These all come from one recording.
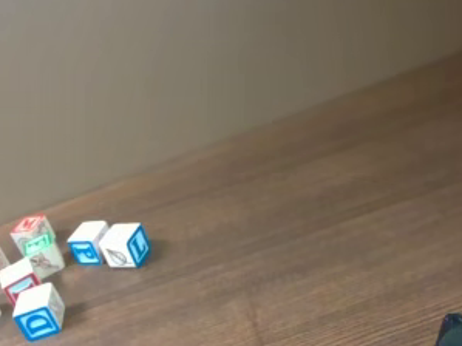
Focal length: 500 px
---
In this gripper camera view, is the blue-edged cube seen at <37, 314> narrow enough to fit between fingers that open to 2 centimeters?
no

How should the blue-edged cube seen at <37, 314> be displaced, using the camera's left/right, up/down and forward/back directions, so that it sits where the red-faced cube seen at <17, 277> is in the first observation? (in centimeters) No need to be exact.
3 left, then 2 up, then 5 forward

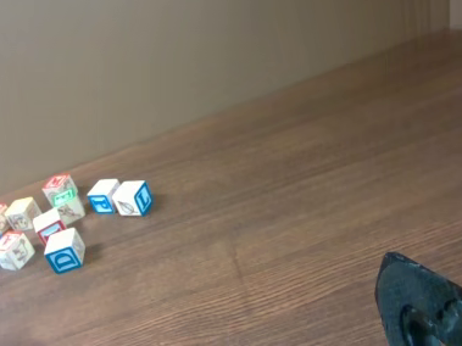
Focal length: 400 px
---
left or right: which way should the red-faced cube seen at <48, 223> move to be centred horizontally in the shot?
right

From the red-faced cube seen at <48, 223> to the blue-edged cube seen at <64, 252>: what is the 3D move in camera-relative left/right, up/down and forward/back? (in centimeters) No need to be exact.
3 right, then 2 down, then 5 back

